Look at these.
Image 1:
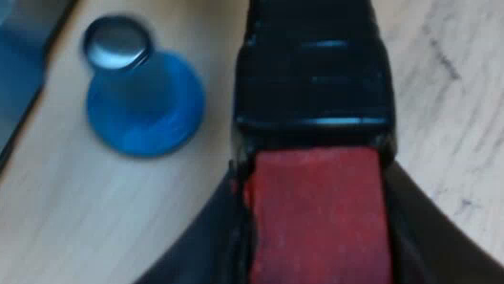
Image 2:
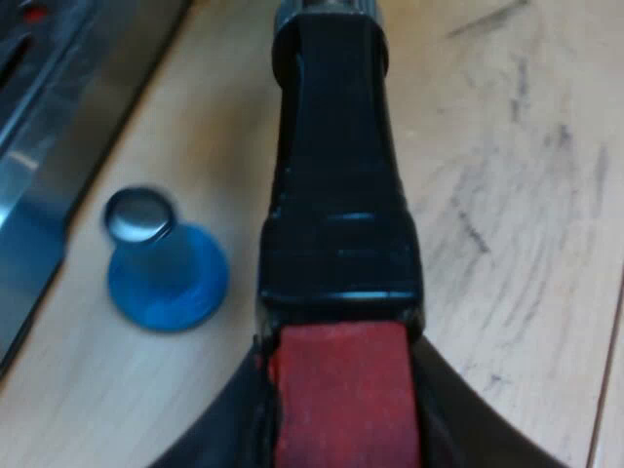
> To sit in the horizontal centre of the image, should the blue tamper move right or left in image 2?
right
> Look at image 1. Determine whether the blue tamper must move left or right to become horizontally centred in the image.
right
